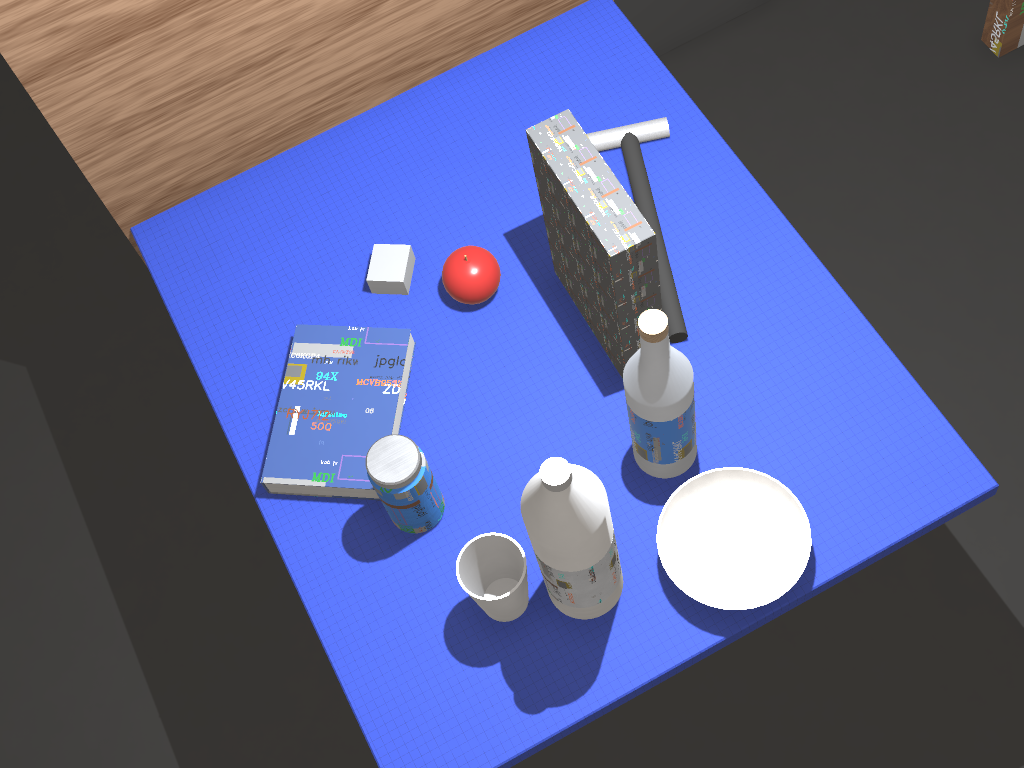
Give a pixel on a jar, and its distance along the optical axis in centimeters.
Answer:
(405,483), 150.6 centimeters

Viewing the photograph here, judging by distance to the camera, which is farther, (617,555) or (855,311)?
(855,311)

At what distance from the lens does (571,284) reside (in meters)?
1.703

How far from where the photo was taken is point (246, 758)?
7.167ft

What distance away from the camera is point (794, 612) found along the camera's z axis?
2.172m

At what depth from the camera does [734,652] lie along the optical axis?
215.5 cm

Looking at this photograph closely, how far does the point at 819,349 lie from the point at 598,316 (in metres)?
0.277

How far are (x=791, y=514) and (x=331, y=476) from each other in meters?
0.544

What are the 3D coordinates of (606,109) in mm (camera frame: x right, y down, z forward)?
(131, -381, 1888)

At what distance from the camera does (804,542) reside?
4.967 ft

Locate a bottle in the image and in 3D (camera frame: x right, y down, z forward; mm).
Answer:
(660, 401), at (158, 19, 1447)

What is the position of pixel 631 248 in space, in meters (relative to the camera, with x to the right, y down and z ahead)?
(0.125, -0.142, 1.427)

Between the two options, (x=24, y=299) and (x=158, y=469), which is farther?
(x=24, y=299)

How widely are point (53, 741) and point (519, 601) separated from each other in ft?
3.659

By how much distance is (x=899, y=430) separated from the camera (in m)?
1.602

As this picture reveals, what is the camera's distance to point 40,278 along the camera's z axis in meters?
2.702

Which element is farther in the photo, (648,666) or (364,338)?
(364,338)

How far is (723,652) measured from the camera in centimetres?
215.8

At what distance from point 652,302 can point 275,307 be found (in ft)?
1.789
